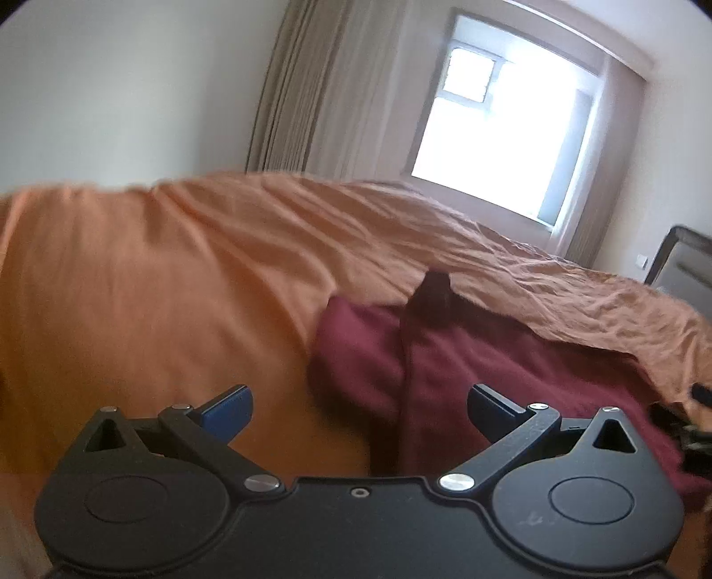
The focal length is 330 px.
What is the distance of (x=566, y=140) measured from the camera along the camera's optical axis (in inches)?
102.98

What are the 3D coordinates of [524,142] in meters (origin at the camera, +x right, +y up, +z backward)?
(1.727, 1.754, -2.894)

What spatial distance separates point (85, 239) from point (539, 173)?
12.335 ft

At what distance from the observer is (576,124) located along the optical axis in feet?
8.181

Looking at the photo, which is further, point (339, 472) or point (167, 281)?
point (167, 281)

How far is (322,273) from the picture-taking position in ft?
1.245

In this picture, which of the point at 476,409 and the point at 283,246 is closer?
the point at 476,409

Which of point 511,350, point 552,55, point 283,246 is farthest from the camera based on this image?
point 552,55

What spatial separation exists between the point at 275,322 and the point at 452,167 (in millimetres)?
3375

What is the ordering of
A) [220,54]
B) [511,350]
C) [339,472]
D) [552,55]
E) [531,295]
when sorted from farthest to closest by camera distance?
[552,55], [220,54], [531,295], [511,350], [339,472]

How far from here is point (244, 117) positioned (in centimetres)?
231.6

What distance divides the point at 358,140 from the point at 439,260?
235.9cm

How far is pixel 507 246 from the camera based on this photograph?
2.639 feet

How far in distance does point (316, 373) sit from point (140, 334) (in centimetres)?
13.1

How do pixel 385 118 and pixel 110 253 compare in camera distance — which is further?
pixel 385 118

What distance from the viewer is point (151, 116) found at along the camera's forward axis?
4.463ft

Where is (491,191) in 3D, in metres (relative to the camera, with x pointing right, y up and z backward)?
(1.371, 1.235, -3.154)

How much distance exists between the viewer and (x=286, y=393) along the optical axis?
20.7 cm

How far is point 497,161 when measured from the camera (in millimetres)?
3037

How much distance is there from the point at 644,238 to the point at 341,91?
2.701m

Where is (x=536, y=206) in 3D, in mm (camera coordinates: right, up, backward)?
(1892, 1107, -3135)

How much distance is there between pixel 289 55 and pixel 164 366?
304.0 centimetres

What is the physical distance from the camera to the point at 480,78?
9.029ft
